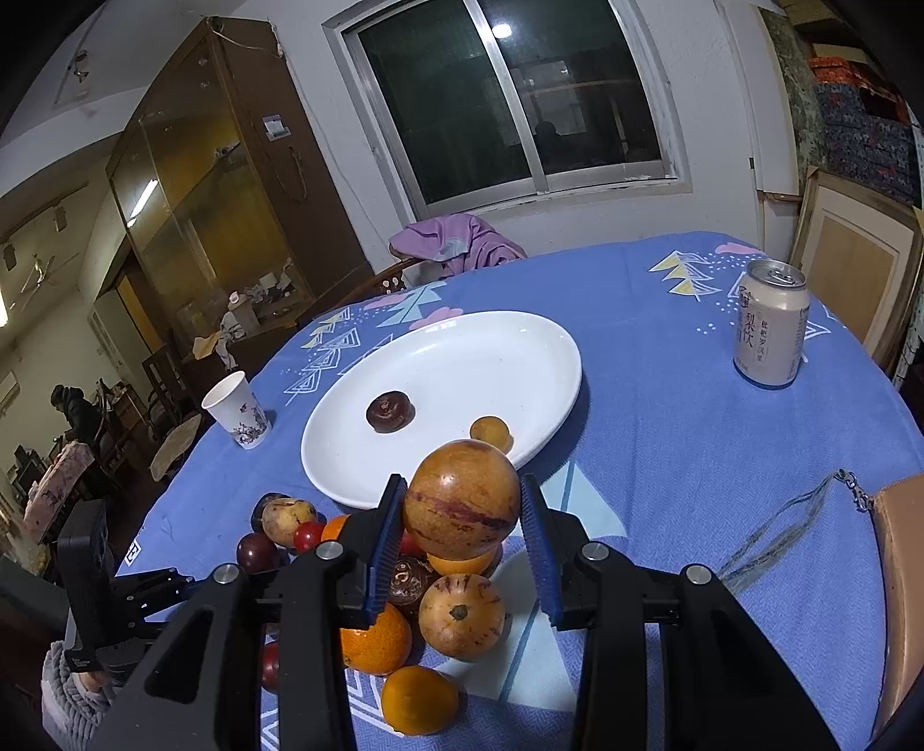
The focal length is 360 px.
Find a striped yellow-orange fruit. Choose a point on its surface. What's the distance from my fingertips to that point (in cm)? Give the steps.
Where the fingertips would meet: at (467, 492), depth ≈ 12.9 cm
Striped yellow-orange fruit: at (463, 494), depth ≈ 10.4 cm
Ahead = object depth - fingertip depth = 10.4 - 12.9 = -2.5 cm
Right of the fingertips ≈ -0.1 cm
Down from the fingertips ≈ -0.7 cm
Total distance = √(ahead² + right² + down²) = √((-2.5)² + (-0.1)² + (-0.7)²) = 2.6 cm
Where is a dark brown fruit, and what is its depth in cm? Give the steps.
Pixel: (390, 410)
Edges: (369, 423), (409, 400)
Apparent size = √((409 - 369)² + (423 - 400)²) = 46 px
Physical size ≈ 4.2 cm
Depth = focal length × physical size / apparent size = 360 × 4.2 / 46 = 32.9 cm
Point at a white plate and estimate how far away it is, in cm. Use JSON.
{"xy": [511, 366], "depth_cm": 33.9}
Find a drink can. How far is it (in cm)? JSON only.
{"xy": [758, 345], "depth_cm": 20.2}
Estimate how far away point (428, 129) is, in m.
1.202
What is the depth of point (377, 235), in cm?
142.3
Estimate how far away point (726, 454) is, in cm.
19.1
